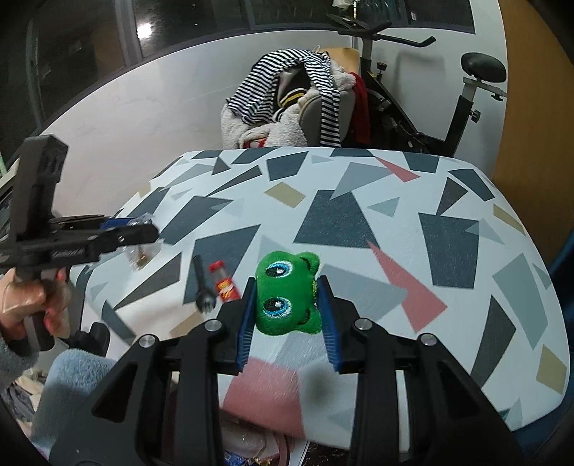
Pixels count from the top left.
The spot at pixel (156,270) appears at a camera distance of 308mm.
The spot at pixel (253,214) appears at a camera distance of 376mm.
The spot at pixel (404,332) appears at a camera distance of 183mm.
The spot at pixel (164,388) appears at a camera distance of 55mm.
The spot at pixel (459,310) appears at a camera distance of 179mm.
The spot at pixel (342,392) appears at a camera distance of 154mm.
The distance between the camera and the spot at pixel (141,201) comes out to 509mm.
